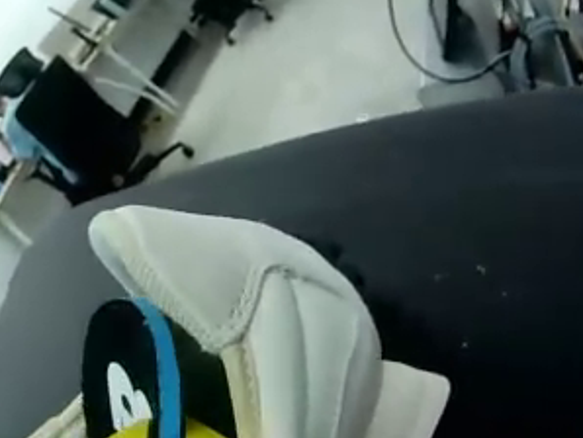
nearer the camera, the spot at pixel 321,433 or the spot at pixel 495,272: The spot at pixel 321,433.
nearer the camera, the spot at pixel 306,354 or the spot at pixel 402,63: The spot at pixel 306,354.
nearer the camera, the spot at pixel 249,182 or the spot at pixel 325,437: The spot at pixel 325,437.
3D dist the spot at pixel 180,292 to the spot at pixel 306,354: 37 mm.
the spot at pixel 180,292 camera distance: 103 mm.
